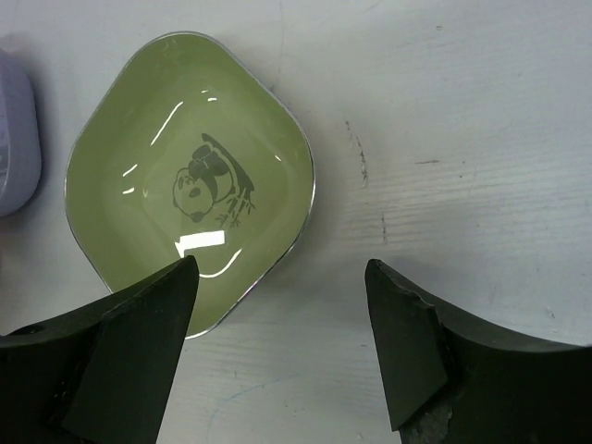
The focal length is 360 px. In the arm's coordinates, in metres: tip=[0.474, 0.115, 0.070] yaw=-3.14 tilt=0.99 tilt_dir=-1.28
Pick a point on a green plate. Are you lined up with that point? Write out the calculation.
Green plate: at (191, 162)
Going straight down, the gripper lands at: (322, 262)
Gap right in the picture ≈ -0.084 m
Gap up in the picture ≈ 0.060 m
Picture right, in the arm's axes = (cos(yaw), sin(yaw)) = (cos(-3.14), sin(-3.14)) = (-1.000, -0.002)
Picture up, in the arm's axes = (-sin(yaw), cos(yaw)) = (0.002, -1.000)
Move = gap right * picture right + gap up * picture up = -0.084 * (-1.000, -0.002) + 0.060 * (0.002, -1.000) = (0.084, -0.060) m
New position = tip + move = (0.474, 0.115) + (0.084, -0.060) = (0.558, 0.055) m
Length of the move = sqrt(0.084^2 + (-0.060)^2) = 0.103 m
Lined up (within 0.02 m)? 0.103 >= 0.02, so no
